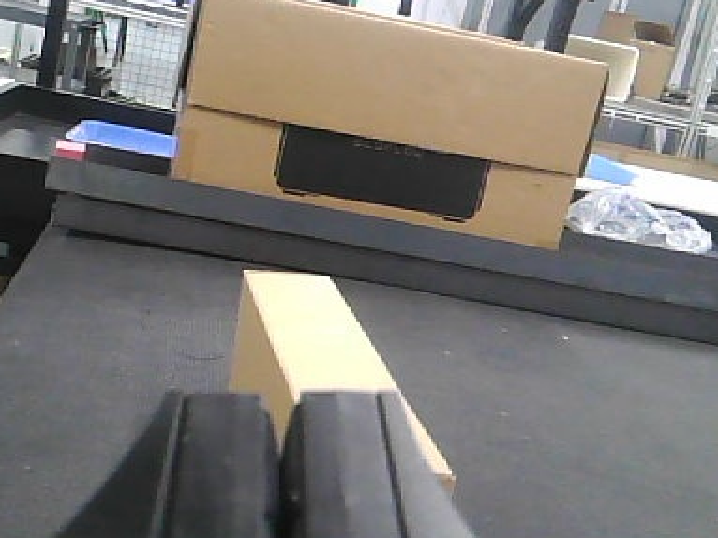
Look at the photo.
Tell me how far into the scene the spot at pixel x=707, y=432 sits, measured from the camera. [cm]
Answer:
88.7 centimeters
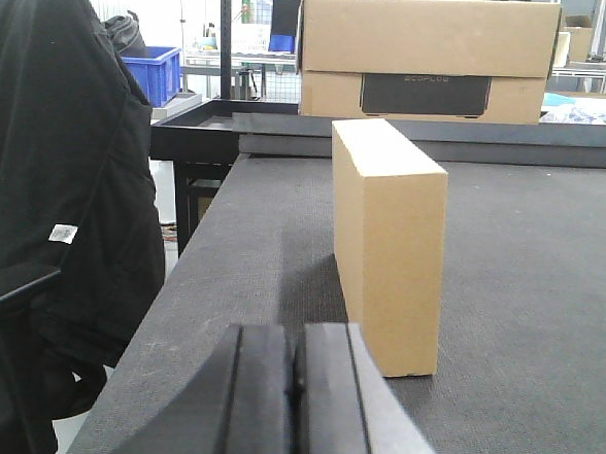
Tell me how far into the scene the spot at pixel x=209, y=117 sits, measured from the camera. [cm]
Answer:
177.3 centimeters
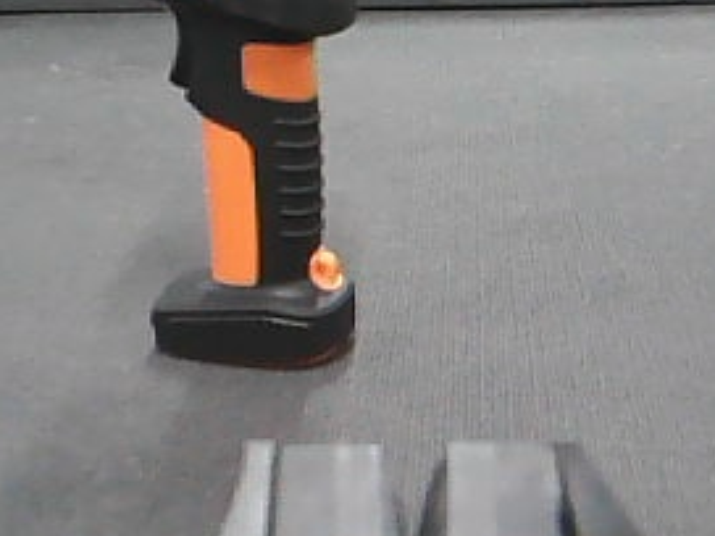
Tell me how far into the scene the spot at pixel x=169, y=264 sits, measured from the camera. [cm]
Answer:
58.5 centimeters
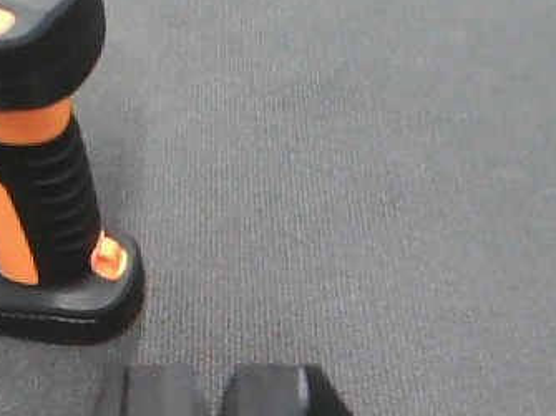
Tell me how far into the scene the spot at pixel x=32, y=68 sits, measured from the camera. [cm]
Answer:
20.6 centimeters
